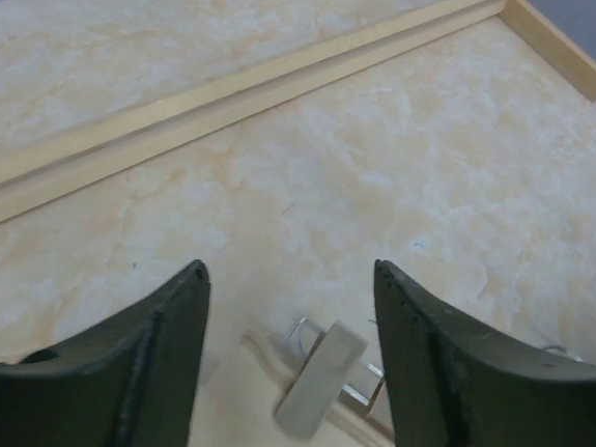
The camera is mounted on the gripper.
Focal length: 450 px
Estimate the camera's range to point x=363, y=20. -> Roughly 41.5 cm
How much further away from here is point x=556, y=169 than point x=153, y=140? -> Roughly 8.8 cm
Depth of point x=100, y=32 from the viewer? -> Roughly 34.2 cm
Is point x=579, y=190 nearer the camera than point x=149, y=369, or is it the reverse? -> Point x=149, y=369
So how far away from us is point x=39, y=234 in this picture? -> Roughly 26.2 cm
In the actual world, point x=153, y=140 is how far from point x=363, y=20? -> Roughly 24.2 cm
